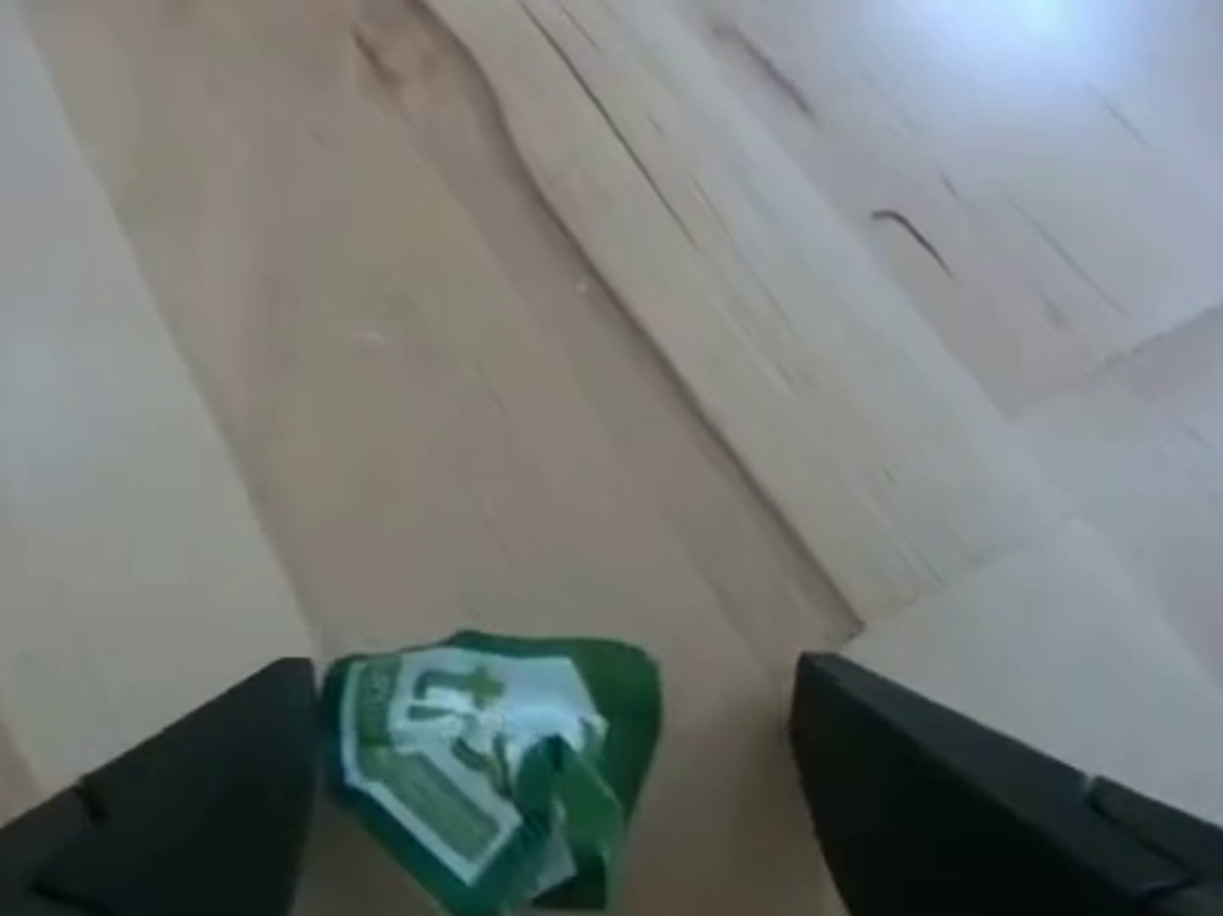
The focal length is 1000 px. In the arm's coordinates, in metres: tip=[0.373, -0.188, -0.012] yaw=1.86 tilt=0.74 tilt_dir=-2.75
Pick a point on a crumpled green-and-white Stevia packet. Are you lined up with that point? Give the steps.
Crumpled green-and-white Stevia packet: pixel (491, 768)
Going straight down, the gripper lands at: (581, 713)
Error right in the picture ≈ -0.009 m
Error up in the picture ≈ -0.008 m
Picture right, in the arm's axes = (cos(yaw), sin(yaw)) = (cos(1.86), sin(1.86)) = (-0.285, 0.958)
Picture up, in the arm's axes = (-sin(yaw), cos(yaw)) = (-0.958, -0.285)
Move = error right × picture right + error up × picture up = -0.009 × (-0.285, 0.958) + (-0.008) × (-0.958, -0.285) = (0.010, -0.006) m
Target = tip + move = (0.373, -0.188) + (0.010, -0.006) = (0.383, -0.194) m
Distance to move = √(0.010² + (-0.006)²) = 0.012 m
Lined up (within 0.02 m)? 0.012 < 0.02, so yes
